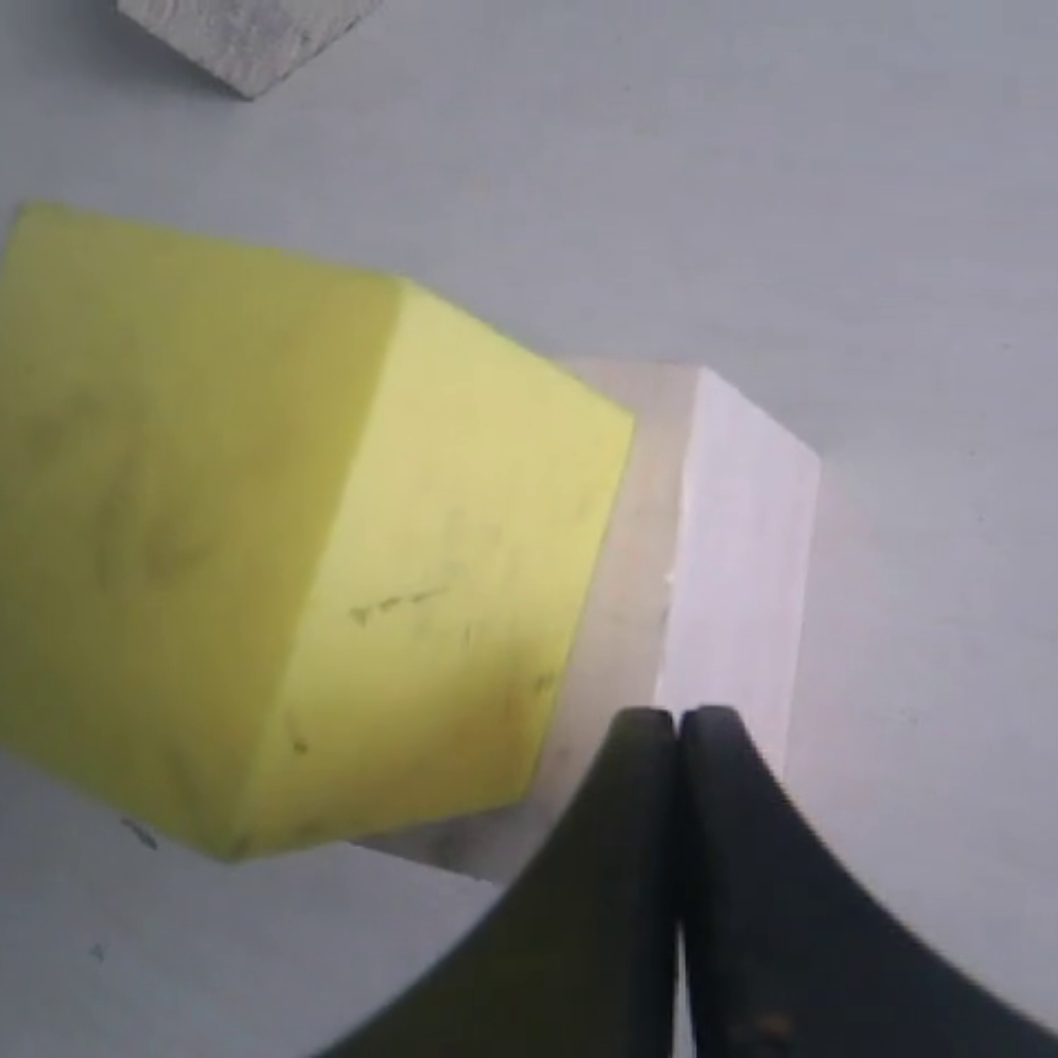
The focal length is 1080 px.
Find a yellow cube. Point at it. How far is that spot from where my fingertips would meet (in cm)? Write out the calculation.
Where the fingertips would meet: pixel (678, 791), depth ≈ 12.0 cm
Yellow cube: pixel (287, 516), depth ≈ 11.3 cm
Forward = object depth - fingertip depth = 11.3 - 12.0 = -0.7 cm
Right of the fingertips ≈ -4.0 cm
Down from the fingertips ≈ -3.1 cm
Straight-line distance = √(forward² + right² + down²) = √((-0.7)² + (-4.0)² + (-3.1)²) = 5.1 cm
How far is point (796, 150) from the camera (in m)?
0.25
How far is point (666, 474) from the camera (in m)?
0.17
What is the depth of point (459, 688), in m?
0.14
